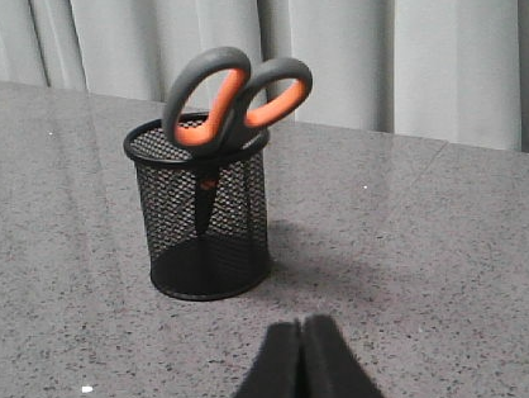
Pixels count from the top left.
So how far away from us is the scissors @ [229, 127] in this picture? The scissors @ [229, 127] is at a depth of 34.0 cm.
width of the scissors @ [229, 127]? The estimated width of the scissors @ [229, 127] is 7.8 cm.
